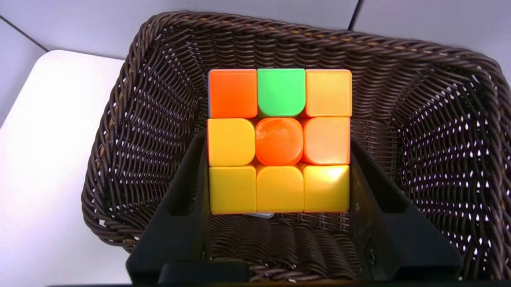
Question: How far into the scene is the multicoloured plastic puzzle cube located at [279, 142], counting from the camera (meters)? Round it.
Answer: about 0.11 meters

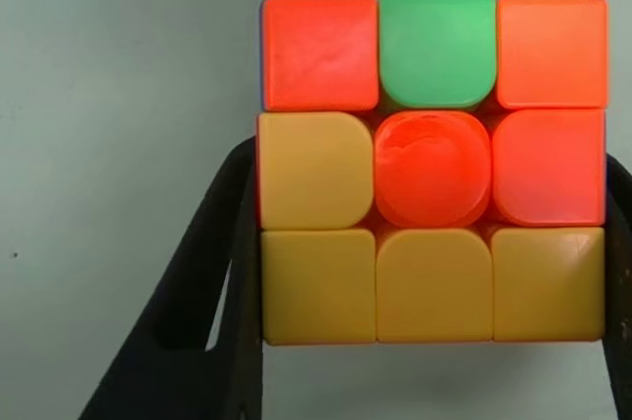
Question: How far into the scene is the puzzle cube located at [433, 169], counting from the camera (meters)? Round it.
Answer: about 0.11 meters

